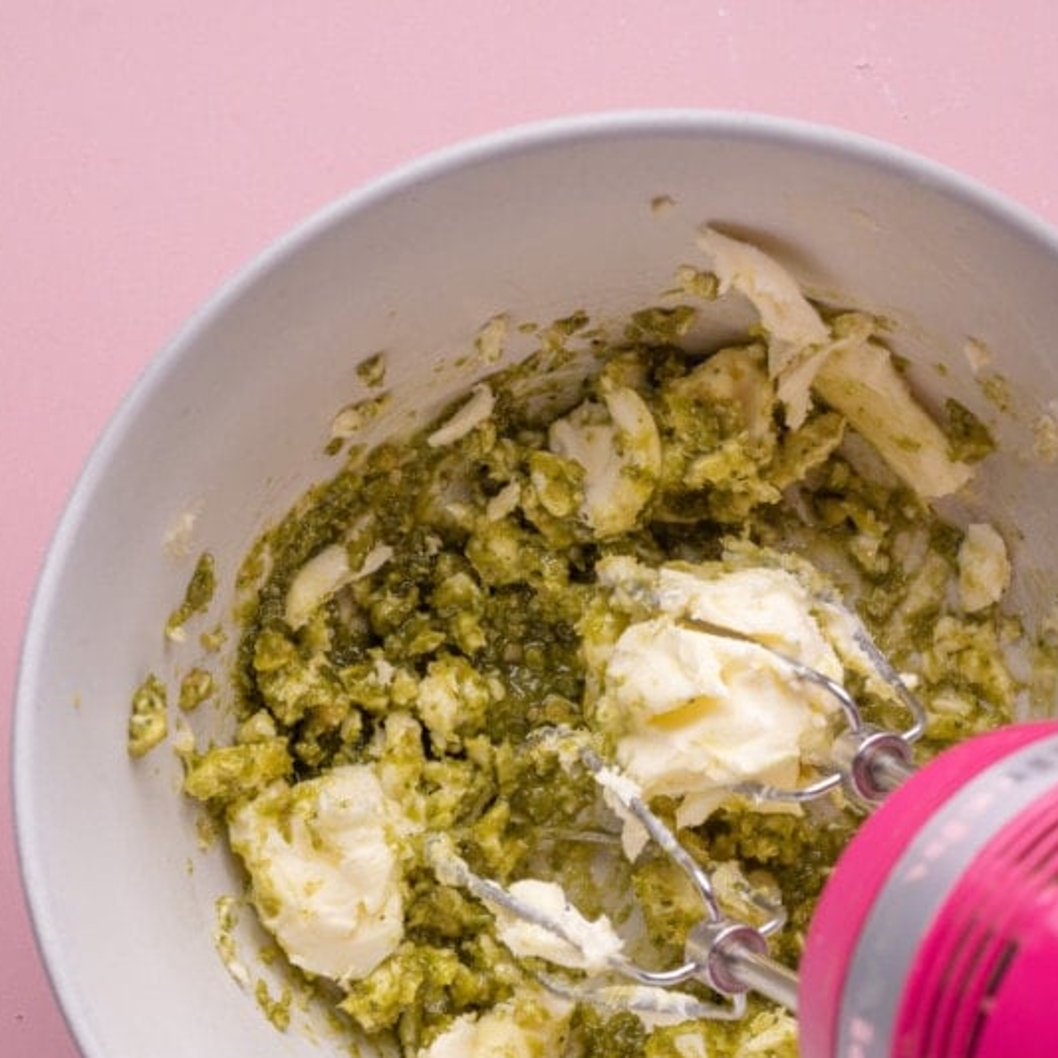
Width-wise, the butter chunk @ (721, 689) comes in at 4.9 cm.
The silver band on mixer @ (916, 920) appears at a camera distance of 48.4 cm.
